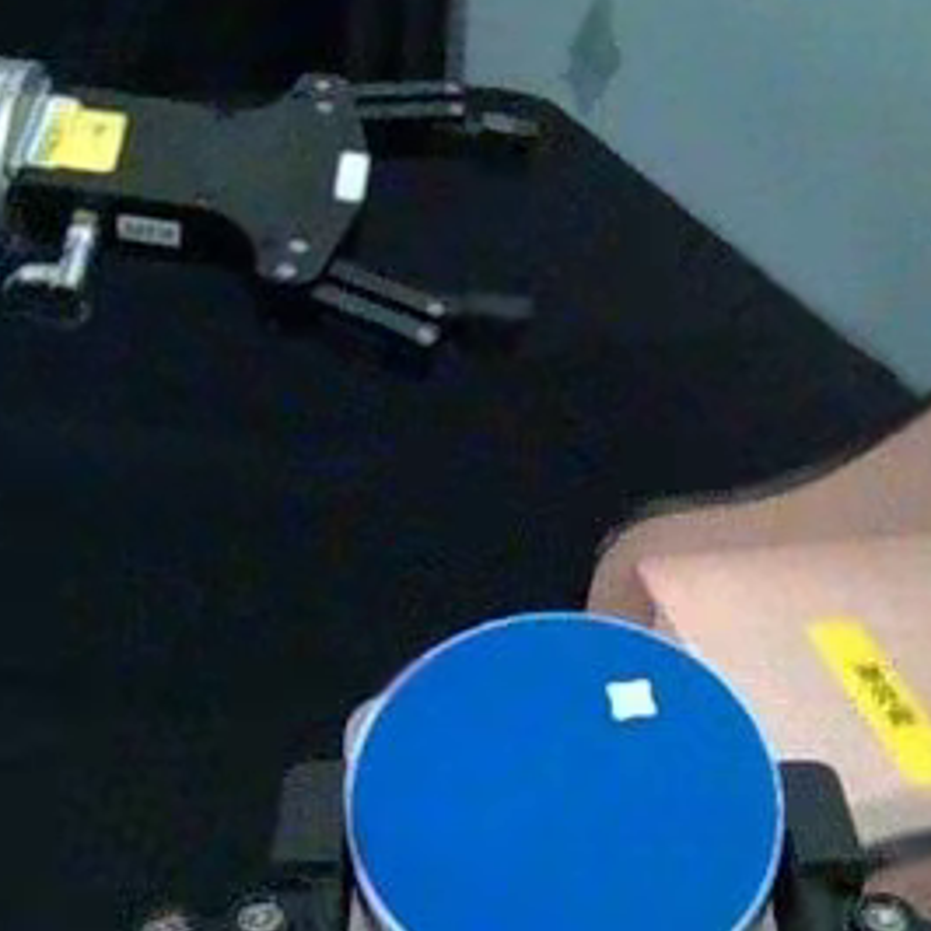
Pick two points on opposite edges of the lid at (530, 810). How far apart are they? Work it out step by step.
Actual size ≈ 4.5 cm
Endpoints: (348, 810), (782, 810)
Size in pixels = 782 - 348 = 434 px
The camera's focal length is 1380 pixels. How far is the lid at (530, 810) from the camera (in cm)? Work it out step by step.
Depth = focal length × actual size / size in pixels = 1380 × 4.5 / 434 = 14.3 cm
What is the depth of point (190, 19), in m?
0.981
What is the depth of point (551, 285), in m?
0.670
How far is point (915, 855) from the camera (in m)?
0.246
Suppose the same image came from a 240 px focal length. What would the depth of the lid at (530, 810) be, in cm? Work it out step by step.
Depth = focal length × actual size / size in pixels = 240 × 4.5 / 434 = 2.5 cm
